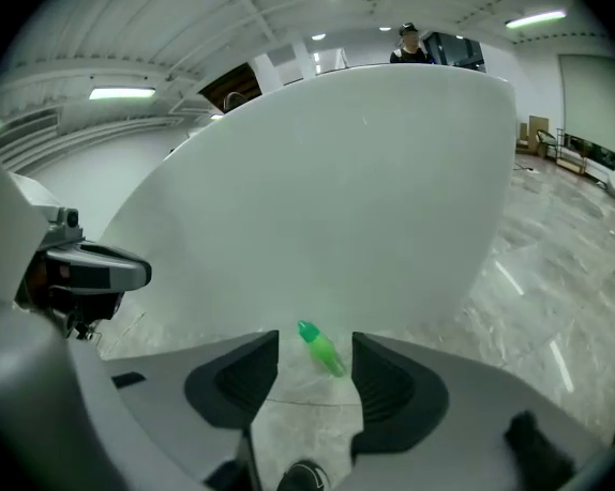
Depth reading at the bottle @ (320, 349)?
=> From the viewpoint of this photo, the bottle @ (320, 349) is 28 centimetres away.
Depth reading at pixel (421, 246)?
=> From the viewpoint of this photo, pixel (421, 246) is 25 centimetres away.
Depth reading at pixel (364, 263)?
=> From the viewpoint of this photo, pixel (364, 263) is 29 centimetres away.
Depth reading at pixel (435, 339)?
=> From the viewpoint of this photo, pixel (435, 339) is 35 centimetres away.
Depth reading at pixel (190, 166)?
=> From the viewpoint of this photo, pixel (190, 166) is 21 centimetres away.
Depth reading at pixel (431, 197)?
=> From the viewpoint of this photo, pixel (431, 197) is 20 centimetres away.
how far away is pixel (254, 107) from the camera in this shot
=> Relative to the camera, pixel (254, 107) sits at a depth of 16 centimetres.
I'm wondering how far pixel (441, 196) is from the bottle @ (320, 349).
=> The direct distance between the bottle @ (320, 349) and pixel (441, 196) works out to 34 centimetres.
